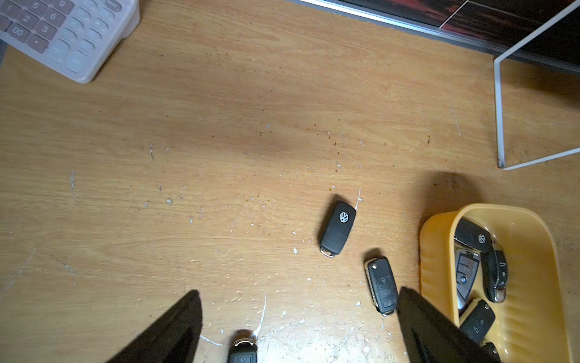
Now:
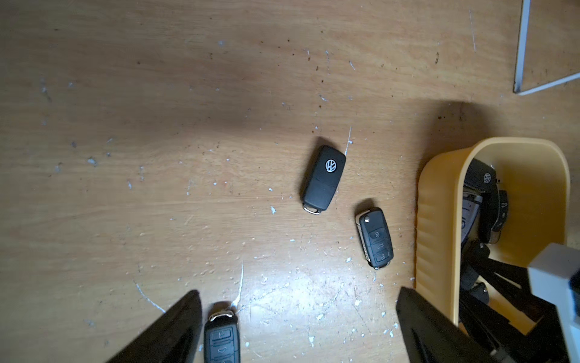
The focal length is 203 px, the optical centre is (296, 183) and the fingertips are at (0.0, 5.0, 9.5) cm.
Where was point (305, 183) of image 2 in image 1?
[323, 230]
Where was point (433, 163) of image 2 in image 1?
[430, 221]
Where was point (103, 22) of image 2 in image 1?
[195, 112]
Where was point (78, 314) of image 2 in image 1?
[132, 324]
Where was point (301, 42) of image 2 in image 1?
[323, 126]
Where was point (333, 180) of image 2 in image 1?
[346, 229]
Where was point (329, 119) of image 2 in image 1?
[343, 181]
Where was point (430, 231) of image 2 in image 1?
[431, 282]
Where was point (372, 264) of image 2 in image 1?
[380, 309]
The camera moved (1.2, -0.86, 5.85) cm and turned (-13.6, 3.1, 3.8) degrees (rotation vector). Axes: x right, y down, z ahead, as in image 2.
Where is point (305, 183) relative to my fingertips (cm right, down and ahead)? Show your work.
In image 1: (323, 230)
Lens distortion: small
Corrected for the turn = (323, 230) rotated by (13.6, -3.1, -3.8) degrees = (313, 179)
Disparity in x = 313 - 305 = 8 px, too small to triangulate
Depth ≈ 22.3 cm
Right of the camera = (x - centre x) × depth / focal length = (305 - 296) × 22.3 / 203 = 1.0 cm
Down from the camera = (y - centre y) × depth / focal length = (183 - 183) × 22.3 / 203 = 0.0 cm
From the fingertips = (right, down, depth) - fingertips = (1.0, 0.0, 22.3) - (0.0, 5.0, 9.5) = (1.0, -5.0, 12.8) cm
Between the fingers? no
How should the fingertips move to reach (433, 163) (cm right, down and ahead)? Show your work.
In image 1: (430, 221)
Lens distortion: small
Corrected for the turn = (430, 221) rotated by (13.6, -3.1, -3.8) degrees = (414, 164)
Disparity in x = 414 - 433 = -19 px
Pixels from centre = 414 - 296 = 118 px
Depth = (focal length × move right - pixels from centre × move ahead) / disparity = (203 × 1.2 - 118 × 5.85) / (-19) = (243.6 - 690.3) / (-19) = -446.7 / (-19) = 23.5 cm
Right of the camera ≈ 15.7 cm
Down from the camera ≈ -2.2 cm
From the fingertips = (right, down, depth) - fingertips = (15.7, -2.2, 23.5) - (0.0, 5.0, 9.5) = (15.7, -7.2, 14.0) cm
Between the fingers? no
